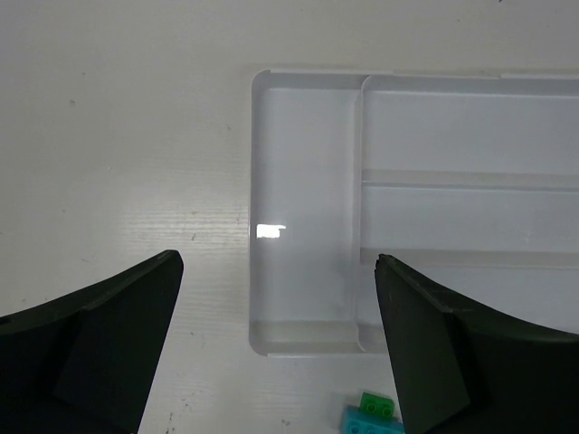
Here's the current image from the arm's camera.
Check the distance from my fingertips to the small green brick at (373, 404). Distance from the claw tips to the small green brick at (373, 404) is estimated at 27.4 centimeters.
